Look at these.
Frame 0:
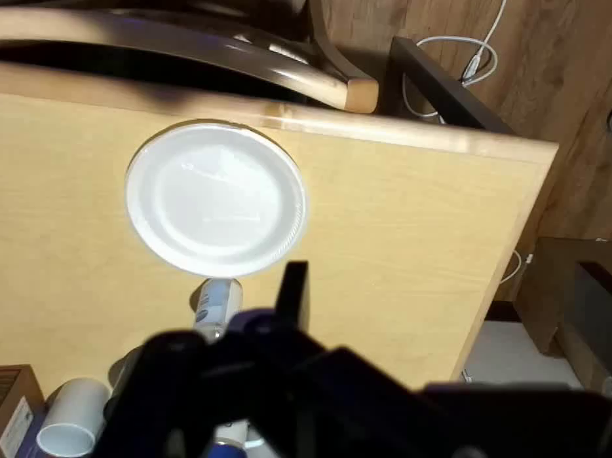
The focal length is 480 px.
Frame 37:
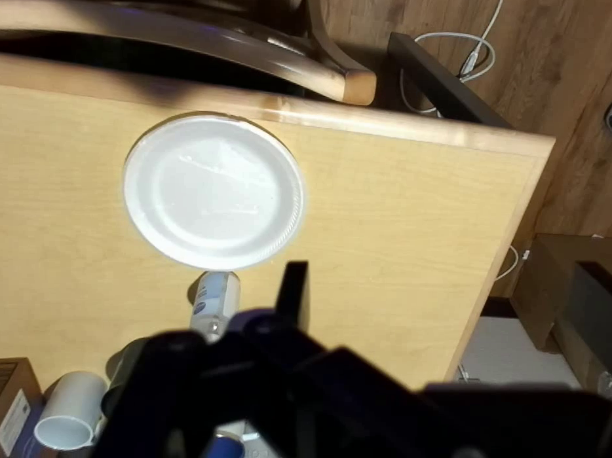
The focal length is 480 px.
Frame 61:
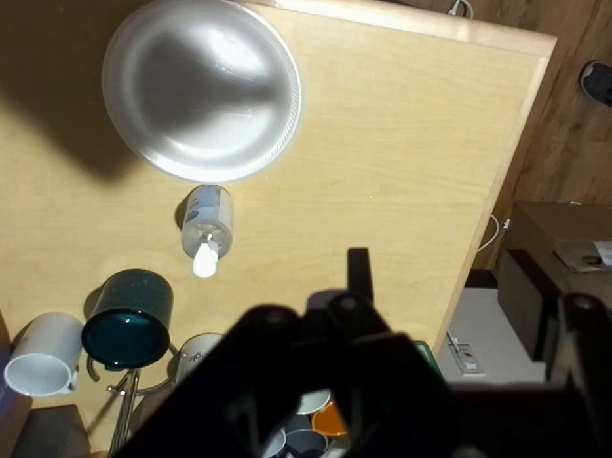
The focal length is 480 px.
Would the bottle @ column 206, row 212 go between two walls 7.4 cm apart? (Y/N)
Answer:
Y
